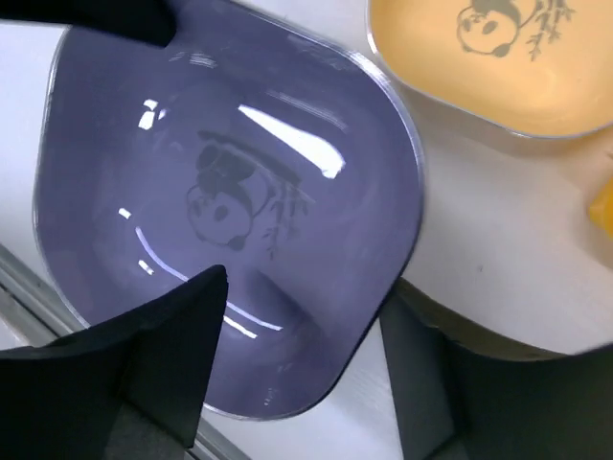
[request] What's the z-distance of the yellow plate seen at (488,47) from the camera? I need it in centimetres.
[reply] 21.1 cm.
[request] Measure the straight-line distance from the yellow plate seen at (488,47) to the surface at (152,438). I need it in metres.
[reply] 0.239 m.
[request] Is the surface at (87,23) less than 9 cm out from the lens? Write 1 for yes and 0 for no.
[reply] 0
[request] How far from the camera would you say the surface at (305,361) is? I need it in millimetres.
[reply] 152 mm.
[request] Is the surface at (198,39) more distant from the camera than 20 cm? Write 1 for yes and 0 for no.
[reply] 0
